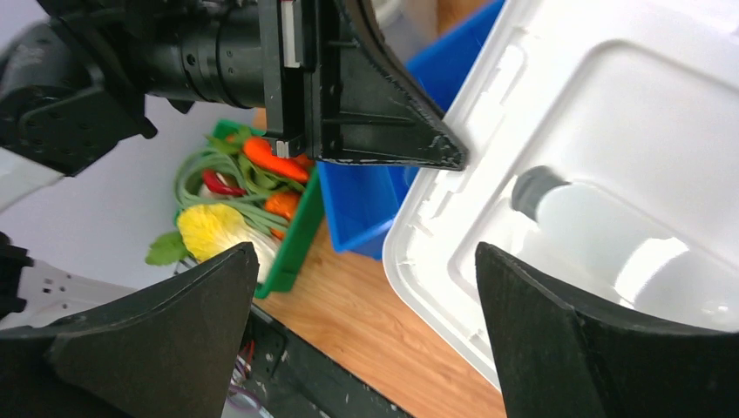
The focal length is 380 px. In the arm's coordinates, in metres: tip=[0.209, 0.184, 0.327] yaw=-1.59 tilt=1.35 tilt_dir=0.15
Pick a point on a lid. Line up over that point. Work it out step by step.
Lid: pixel (593, 121)
Spot straight below the gripper: (445, 288)
Offset right in the picture ≈ 0.091 m
Offset up in the picture ≈ 0.048 m
Picture right, in the arm's axes = (cos(yaw), sin(yaw)) = (cos(-1.59), sin(-1.59)) = (-0.019, -1.000)
Picture up, in the arm's axes = (-sin(yaw), cos(yaw)) = (1.000, -0.019)
Move = offset right × picture right + offset up × picture up = 0.091 × (-0.019, -1.000) + 0.048 × (1.000, -0.019) = (0.046, -0.092) m
New position = tip + move = (0.209, 0.184) + (0.046, -0.092) = (0.255, 0.092) m
Distance to move = √(0.046² + (-0.092)²) = 0.103 m
Already lined up (within 0.02 m)? 0.103 ≥ 0.02, so no
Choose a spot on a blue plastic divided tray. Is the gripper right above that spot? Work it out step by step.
Blue plastic divided tray: pixel (365, 191)
Spot straight below the gripper: (445, 288)
Offset right in the picture ≈ -0.210 m
Offset up in the picture ≈ 0.206 m
Picture right, in the arm's axes = (cos(yaw), sin(yaw)) = (cos(-1.59), sin(-1.59)) = (-0.019, -1.000)
Picture up, in the arm's axes = (-sin(yaw), cos(yaw)) = (1.000, -0.019)
Move = offset right × picture right + offset up × picture up = -0.210 × (-0.019, -1.000) + 0.206 × (1.000, -0.019) = (0.210, 0.206) m
New position = tip + move = (0.209, 0.184) + (0.210, 0.206) = (0.419, 0.390) m
Distance to move = √(0.210² + 0.206²) = 0.294 m
Lined up (within 0.02 m)? 0.294 ≥ 0.02, so no
